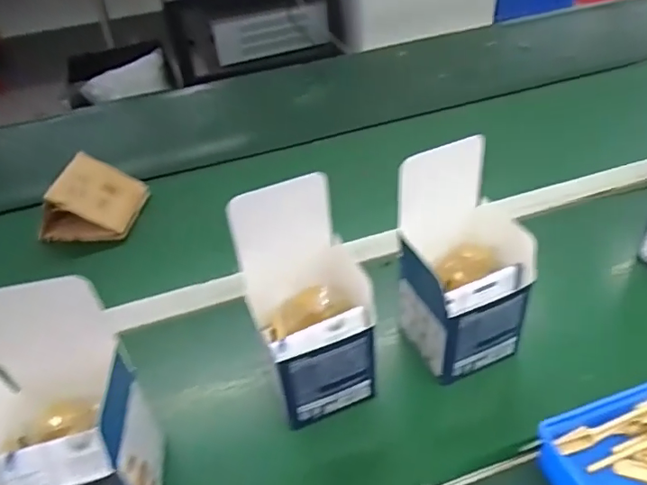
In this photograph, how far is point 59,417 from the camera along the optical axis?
0.36 m

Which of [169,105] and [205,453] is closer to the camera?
[205,453]

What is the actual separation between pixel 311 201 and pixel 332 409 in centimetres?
17.7

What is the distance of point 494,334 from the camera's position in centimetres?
43.0

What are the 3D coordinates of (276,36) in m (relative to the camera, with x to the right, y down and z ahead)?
(-0.186, -0.810, 2.001)

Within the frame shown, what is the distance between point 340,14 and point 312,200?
1960 mm

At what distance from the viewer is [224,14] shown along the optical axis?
7.220ft

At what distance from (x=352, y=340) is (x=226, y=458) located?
0.502 feet

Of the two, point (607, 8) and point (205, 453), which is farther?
point (607, 8)

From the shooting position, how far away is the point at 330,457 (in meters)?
0.45

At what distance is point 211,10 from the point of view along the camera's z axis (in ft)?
7.05

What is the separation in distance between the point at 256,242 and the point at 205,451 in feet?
0.59

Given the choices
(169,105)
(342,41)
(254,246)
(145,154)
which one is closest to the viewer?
(254,246)

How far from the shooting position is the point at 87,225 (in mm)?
667

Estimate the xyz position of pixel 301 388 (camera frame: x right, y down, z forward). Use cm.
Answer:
(-1.7, 11.3, 39.6)

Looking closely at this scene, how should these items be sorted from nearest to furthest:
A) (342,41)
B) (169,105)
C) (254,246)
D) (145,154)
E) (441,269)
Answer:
1. (254,246)
2. (441,269)
3. (145,154)
4. (169,105)
5. (342,41)

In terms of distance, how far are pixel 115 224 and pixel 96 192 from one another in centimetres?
6.1

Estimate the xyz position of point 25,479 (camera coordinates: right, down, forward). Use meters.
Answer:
(-0.192, 0.152, 0.327)

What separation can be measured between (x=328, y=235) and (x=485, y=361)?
0.18 meters

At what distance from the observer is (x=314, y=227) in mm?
417

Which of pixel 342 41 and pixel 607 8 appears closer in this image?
pixel 607 8

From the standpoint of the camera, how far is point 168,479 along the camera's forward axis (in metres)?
0.41

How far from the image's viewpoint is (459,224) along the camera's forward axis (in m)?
0.44
